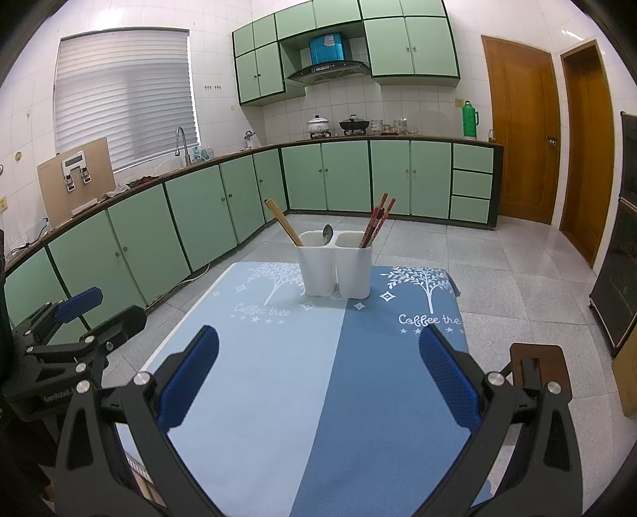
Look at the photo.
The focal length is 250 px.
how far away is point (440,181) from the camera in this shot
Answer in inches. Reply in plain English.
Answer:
Point (440,181) is at a depth of 73.0in.
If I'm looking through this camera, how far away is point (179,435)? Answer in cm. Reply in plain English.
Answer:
Point (179,435) has a depth from the camera of 24.9cm.
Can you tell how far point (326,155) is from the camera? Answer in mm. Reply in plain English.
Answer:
Looking through the camera, point (326,155) is about 2189mm away.
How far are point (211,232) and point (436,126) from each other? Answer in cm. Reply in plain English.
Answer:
Point (211,232) and point (436,126) are 236.9cm apart.
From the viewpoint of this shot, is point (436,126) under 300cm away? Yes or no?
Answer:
yes
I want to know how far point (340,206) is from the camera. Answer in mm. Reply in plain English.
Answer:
From where the picture was taken, point (340,206) is about 2413mm away.
